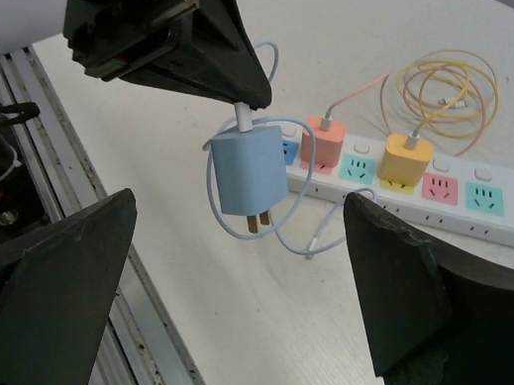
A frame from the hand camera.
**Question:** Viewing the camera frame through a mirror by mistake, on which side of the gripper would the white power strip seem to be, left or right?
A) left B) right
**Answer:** A

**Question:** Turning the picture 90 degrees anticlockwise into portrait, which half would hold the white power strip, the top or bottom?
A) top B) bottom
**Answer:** A

